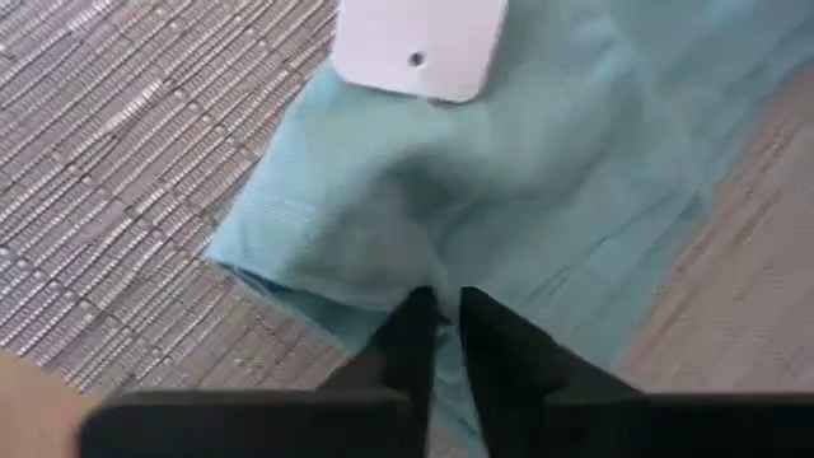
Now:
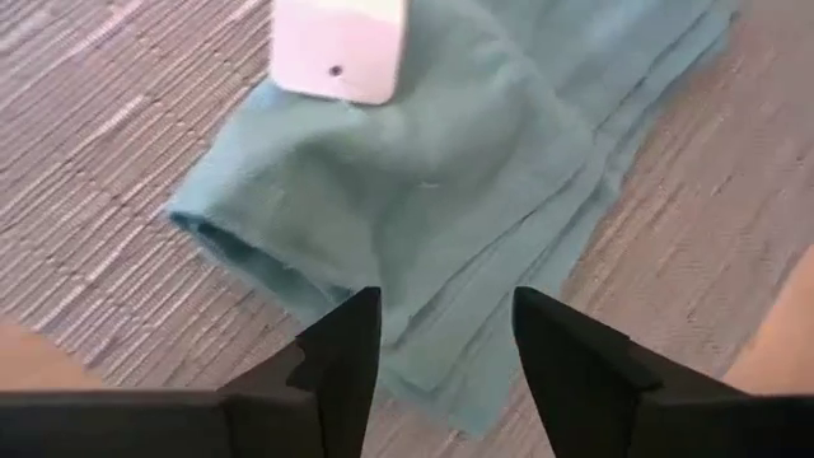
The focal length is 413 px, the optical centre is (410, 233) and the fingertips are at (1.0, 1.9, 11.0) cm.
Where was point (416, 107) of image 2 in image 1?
[505, 104]
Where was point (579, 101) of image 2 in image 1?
[682, 98]
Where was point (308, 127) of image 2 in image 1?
[378, 132]
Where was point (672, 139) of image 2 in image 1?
[770, 139]
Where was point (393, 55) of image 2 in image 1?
[489, 40]
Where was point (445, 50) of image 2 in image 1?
[544, 31]
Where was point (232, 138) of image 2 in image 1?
[285, 148]
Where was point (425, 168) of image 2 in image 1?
[513, 180]
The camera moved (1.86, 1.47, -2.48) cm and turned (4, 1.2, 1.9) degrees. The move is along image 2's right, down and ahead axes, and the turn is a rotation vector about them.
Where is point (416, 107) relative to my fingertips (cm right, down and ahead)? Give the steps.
In image 1: (505, 104)
Lens distortion: small
Without the rotation = (505, 104) rotated by (-4, -1.2, -1.9) degrees = (490, 133)
Shift in x = 490 - 416 = 74 px
Pixels from centre = 490 - 410 = 80 px
Depth = (focal length · move right - pixels from centre · move ahead) / shift = (413 · 1.86 - 80 · (-2.48)) / 74 = (768.18 - (-198.4)) / 74 = 966.58 / 74 = 13.1 cm
Right of the camera = (x - centre x) · depth / focal length = (416 - 410) · 13.1 / 413 = 0.2 cm
Down from the camera = (y - centre y) · depth / focal length = (107 - 233) · 13.1 / 413 = -4.0 cm
From the fingertips = (right, down, depth) - fingertips = (0.2, -4.0, 13.1) - (1.0, 1.9, 11.0) = (-0.8, -5.9, 2.1) cm
Between the fingers? no
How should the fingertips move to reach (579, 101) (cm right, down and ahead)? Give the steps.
In image 1: (682, 98)
Lens distortion: small
Without the rotation = (682, 98) rotated by (-4, -1.2, -1.9) degrees = (660, 122)
Shift in x = 660 - 579 = 81 px
Pixels from centre = 660 - 410 = 250 px
Depth = (focal length · move right - pixels from centre · move ahead) / shift = (413 · 1.86 - 250 · (-2.48)) / 81 = (768.18 - (-620)) / 81 = 1388.18 / 81 = 17.1 cm
Right of the camera = (x - centre x) · depth / focal length = (579 - 410) · 17.1 / 413 = 7.0 cm
Down from the camera = (y - centre y) · depth / focal length = (101 - 233) · 17.1 / 413 = -5.5 cm
From the fingertips = (right, down, depth) - fingertips = (7.0, -5.5, 17.1) - (1.0, 1.9, 11.0) = (6.0, -7.4, 6.1) cm
Between the fingers? no
